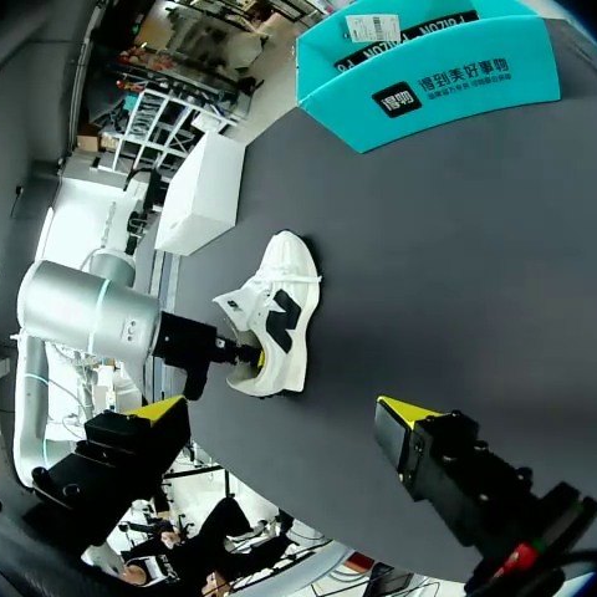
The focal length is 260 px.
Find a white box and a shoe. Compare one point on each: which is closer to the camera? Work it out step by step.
White box: at (199, 210), depth ≈ 62.2 cm
Shoe: at (269, 314), depth ≈ 40.2 cm
Comparison: 40.2 < 62.2
Answer: shoe
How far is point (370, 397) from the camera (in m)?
0.340
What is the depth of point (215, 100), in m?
2.511
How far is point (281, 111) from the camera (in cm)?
208.6
